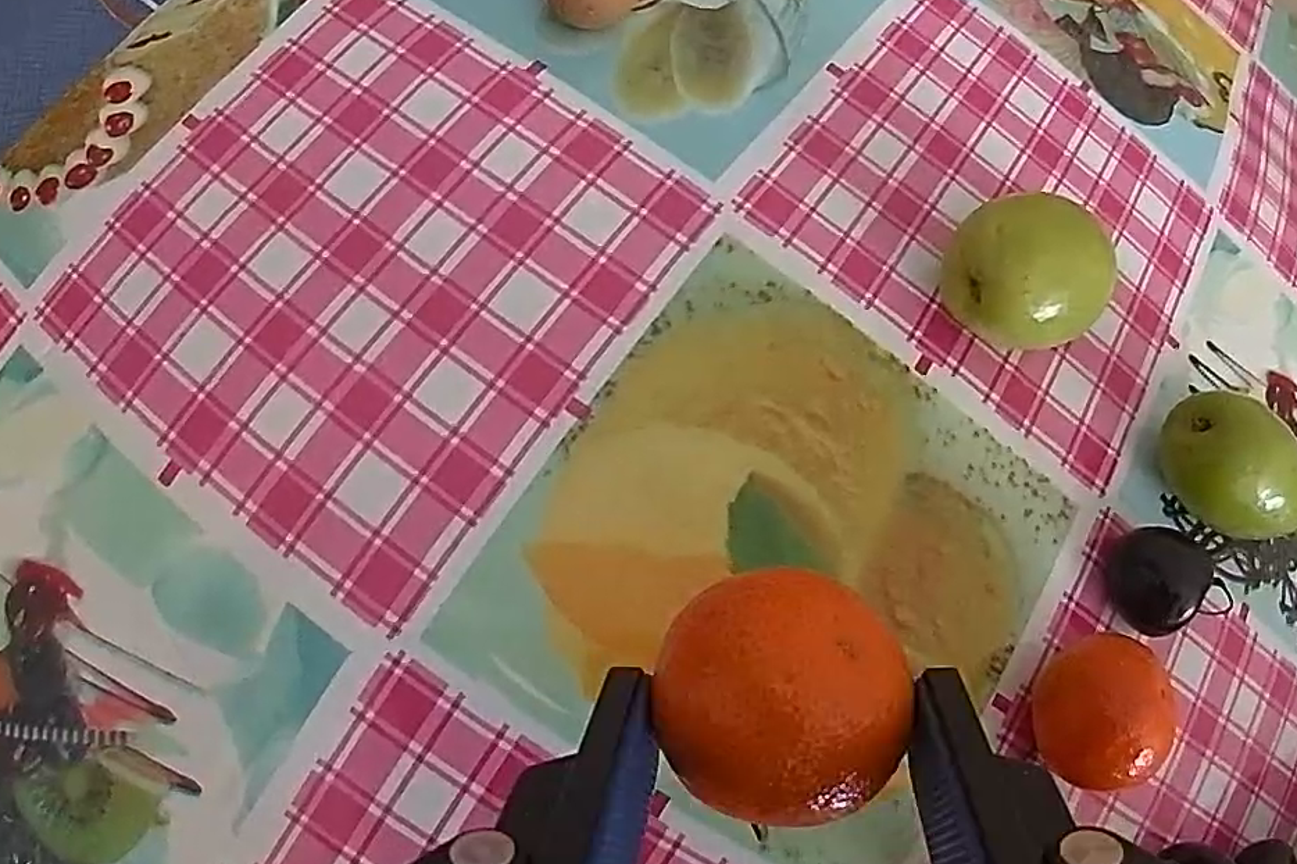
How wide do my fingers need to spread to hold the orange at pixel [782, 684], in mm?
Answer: 35 millimeters
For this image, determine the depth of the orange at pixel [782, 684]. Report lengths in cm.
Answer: 10.5 centimeters
